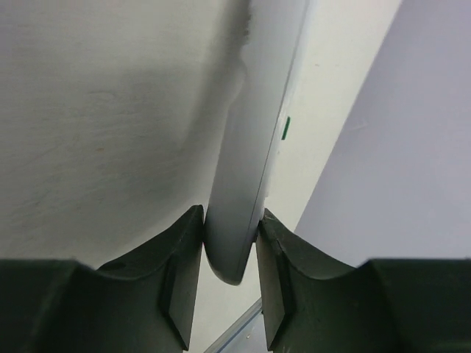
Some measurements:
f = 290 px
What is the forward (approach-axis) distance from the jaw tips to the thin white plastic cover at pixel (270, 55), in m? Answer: around 0.015 m
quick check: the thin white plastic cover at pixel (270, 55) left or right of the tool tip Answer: right
